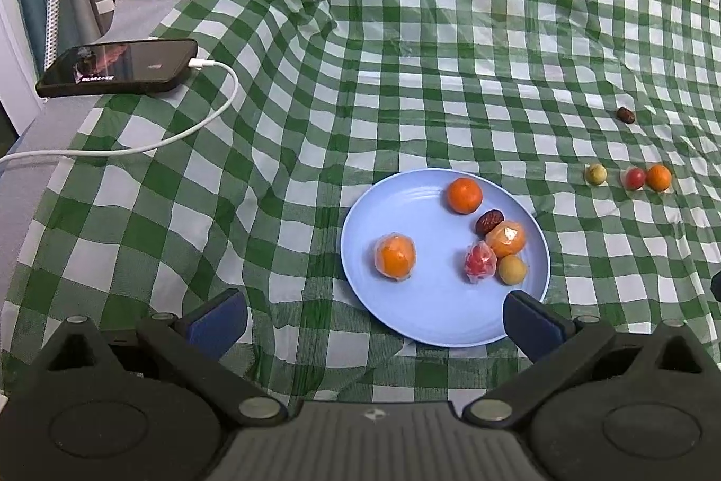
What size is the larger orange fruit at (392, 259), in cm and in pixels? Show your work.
True span: about 3.8 cm
Opposite edges: (387, 276), (401, 234)
Apparent span = sqrt((401 - 387)^2 + (276 - 234)^2) = 44 px
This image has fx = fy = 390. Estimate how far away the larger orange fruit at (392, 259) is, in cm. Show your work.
Depth = focal length * true span / apparent span = 390 * 3.8 / 44 = 33.7 cm
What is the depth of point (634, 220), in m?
0.408
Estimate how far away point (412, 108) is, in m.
0.524
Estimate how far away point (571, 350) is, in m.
0.076
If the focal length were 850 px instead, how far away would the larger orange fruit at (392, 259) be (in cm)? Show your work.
Depth = focal length * true span / apparent span = 850 * 3.8 / 44 = 73.4 cm
